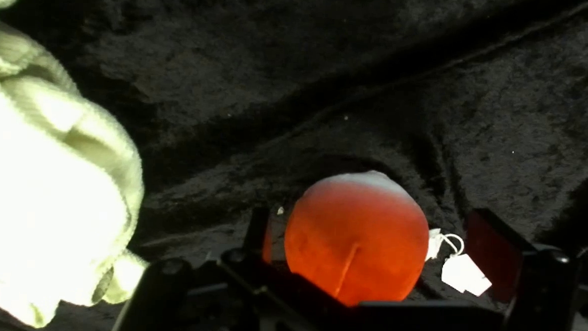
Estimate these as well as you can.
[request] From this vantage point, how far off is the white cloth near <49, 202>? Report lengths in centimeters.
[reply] It's roughly 16.2 centimeters from the lens.
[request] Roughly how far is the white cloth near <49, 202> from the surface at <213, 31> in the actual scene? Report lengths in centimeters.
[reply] Around 10.5 centimeters.
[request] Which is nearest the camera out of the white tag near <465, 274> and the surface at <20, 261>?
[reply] The nearer one is the surface at <20, 261>.
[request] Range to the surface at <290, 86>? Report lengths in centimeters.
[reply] Roughly 18.6 centimeters from the viewpoint.
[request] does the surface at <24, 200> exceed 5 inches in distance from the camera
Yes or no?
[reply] Yes.
